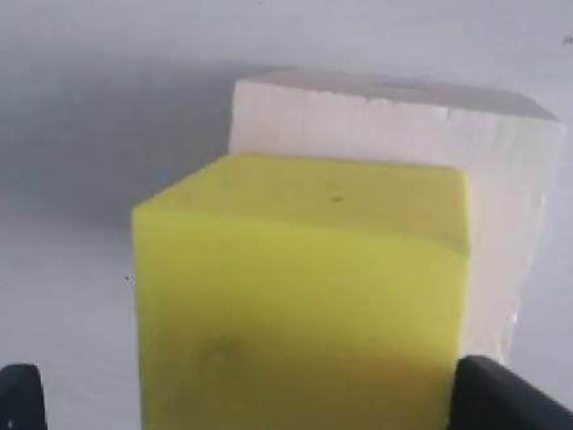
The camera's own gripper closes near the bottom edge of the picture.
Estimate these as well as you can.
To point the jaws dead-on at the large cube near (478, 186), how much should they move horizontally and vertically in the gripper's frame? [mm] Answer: 58 millimetres right and 27 millimetres up.
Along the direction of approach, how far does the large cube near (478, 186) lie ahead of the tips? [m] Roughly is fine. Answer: 0.05 metres.
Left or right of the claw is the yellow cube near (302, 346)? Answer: Right.
